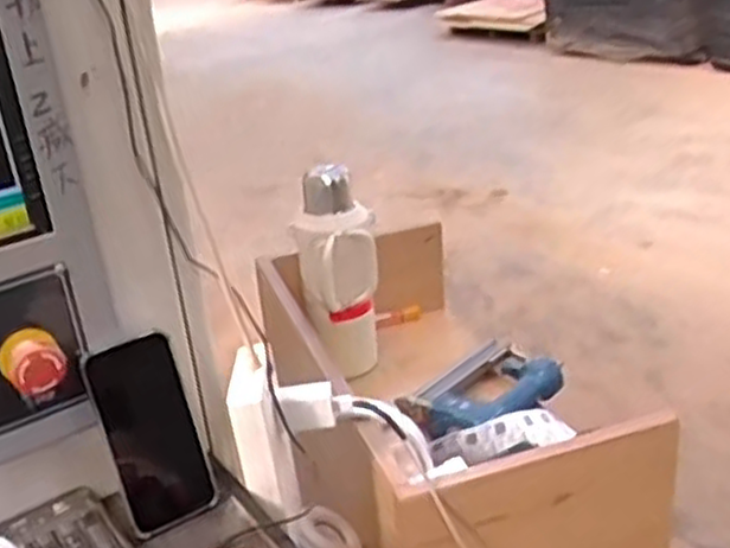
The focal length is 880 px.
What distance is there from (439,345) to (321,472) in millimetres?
351

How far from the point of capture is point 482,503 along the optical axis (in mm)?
829

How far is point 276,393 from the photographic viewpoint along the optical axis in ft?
2.587

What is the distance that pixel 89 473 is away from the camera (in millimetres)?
756

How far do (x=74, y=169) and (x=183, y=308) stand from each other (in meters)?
0.172

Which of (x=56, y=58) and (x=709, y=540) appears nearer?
(x=56, y=58)

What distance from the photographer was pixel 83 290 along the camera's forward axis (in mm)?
684

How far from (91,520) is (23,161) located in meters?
0.296

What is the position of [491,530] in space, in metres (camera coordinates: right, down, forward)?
(0.120, 0.245, 0.841)

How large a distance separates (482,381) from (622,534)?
30.6cm

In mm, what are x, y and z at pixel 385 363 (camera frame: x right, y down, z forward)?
(32, 139, 1365)

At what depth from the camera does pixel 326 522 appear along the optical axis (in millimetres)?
975

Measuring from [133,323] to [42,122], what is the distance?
0.182 meters

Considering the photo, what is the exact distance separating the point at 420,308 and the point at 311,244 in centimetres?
27.1

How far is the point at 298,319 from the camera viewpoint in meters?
1.109

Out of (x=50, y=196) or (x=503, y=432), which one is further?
(x=503, y=432)

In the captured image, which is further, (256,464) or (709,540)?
(709,540)

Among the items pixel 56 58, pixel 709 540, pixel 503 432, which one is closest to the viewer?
pixel 56 58

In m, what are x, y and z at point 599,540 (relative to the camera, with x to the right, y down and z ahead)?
(0.233, 0.265, 0.881)

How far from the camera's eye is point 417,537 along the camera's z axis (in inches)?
31.84

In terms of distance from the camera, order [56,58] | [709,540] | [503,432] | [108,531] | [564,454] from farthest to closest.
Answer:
[709,540], [503,432], [564,454], [108,531], [56,58]

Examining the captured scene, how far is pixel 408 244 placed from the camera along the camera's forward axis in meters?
1.341

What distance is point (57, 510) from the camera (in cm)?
72.9
